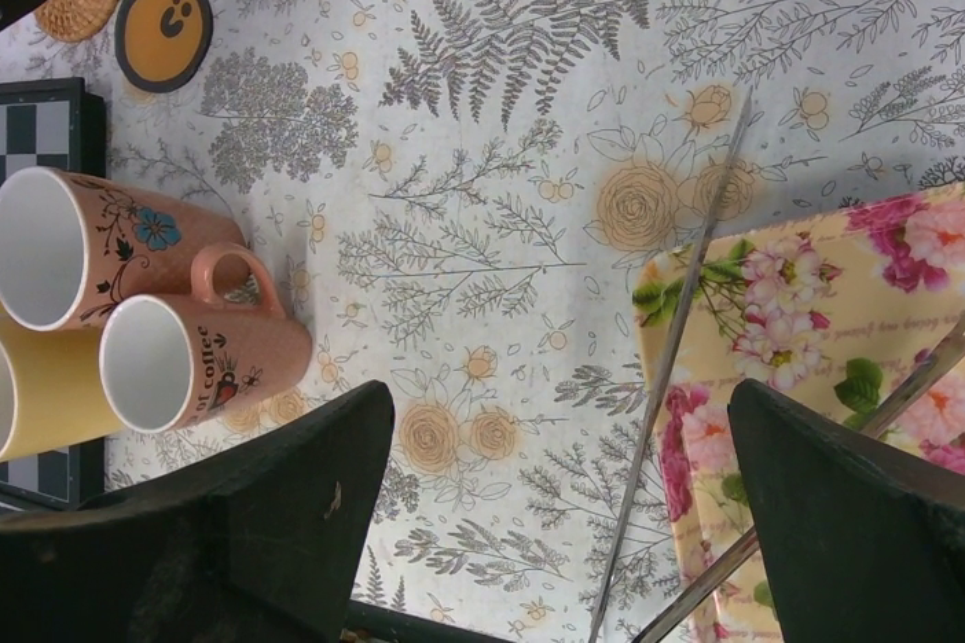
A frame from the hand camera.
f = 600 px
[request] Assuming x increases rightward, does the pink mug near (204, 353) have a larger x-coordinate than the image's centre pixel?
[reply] no
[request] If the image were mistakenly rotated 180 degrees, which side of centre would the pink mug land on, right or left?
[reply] right
